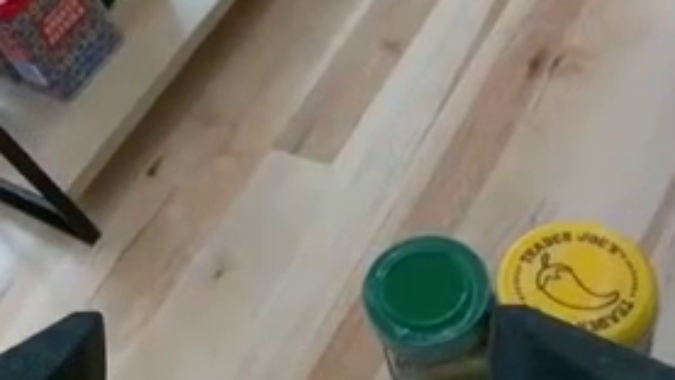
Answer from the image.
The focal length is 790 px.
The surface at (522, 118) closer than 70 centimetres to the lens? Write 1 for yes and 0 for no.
1
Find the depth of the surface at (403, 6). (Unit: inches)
21.2 inches
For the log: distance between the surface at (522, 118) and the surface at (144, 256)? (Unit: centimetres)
23.2 centimetres
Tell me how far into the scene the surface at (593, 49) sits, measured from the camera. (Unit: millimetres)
474 millimetres
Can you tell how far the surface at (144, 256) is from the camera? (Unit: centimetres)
46.8 centimetres
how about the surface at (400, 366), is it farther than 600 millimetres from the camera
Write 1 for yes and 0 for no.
0
